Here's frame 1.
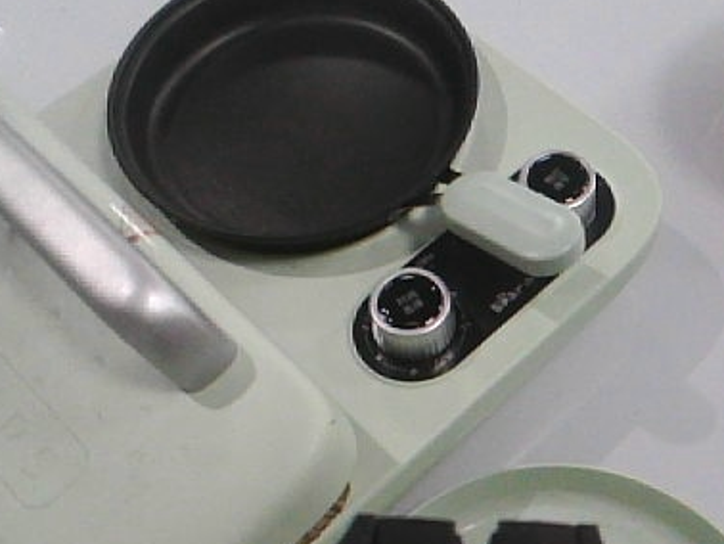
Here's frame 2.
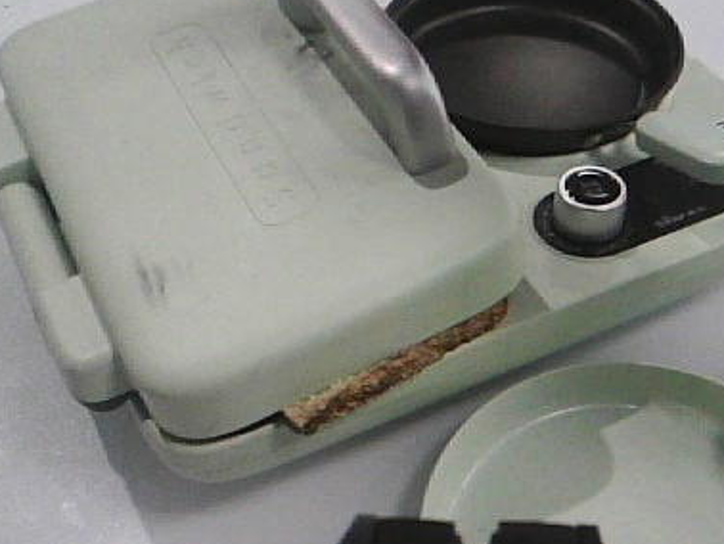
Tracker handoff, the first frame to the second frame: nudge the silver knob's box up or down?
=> up
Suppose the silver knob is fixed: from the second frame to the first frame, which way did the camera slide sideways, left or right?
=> right
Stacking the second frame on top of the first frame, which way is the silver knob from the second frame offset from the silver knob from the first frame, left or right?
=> right
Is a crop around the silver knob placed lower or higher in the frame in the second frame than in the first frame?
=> higher
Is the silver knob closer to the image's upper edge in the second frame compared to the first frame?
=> yes
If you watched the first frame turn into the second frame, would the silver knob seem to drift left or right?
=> right
